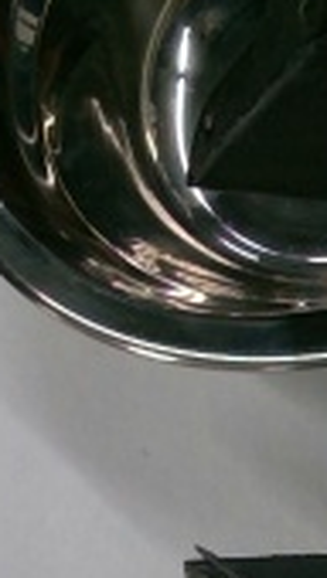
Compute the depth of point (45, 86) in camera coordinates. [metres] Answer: 0.145 m.
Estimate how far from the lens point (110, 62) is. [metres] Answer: 0.160 m.
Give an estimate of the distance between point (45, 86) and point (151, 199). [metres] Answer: 0.027 m.
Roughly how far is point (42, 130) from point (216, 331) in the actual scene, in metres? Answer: 0.055 m.
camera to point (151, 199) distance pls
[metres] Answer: 0.150 m.
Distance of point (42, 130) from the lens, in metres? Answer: 0.140 m.
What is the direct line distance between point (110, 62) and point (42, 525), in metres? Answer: 0.097 m.
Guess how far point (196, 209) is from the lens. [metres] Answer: 0.153 m.
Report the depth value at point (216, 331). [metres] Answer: 0.106 m.
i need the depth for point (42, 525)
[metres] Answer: 0.156 m.
